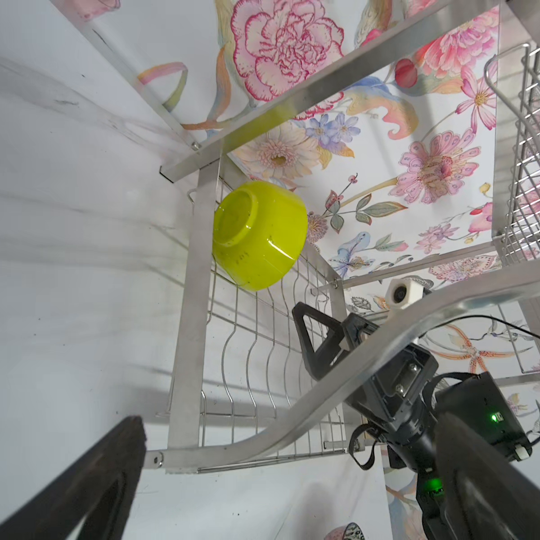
<question>Which object, the dish rack @ column 248, row 389 or the glossy lime-yellow round bowl, has more distance to the camera?</question>
<answer>dish rack</answer>
<question>What gripper opening do I need for the glossy lime-yellow round bowl? Give it in m. Just the number.</question>
<answer>0.093</answer>
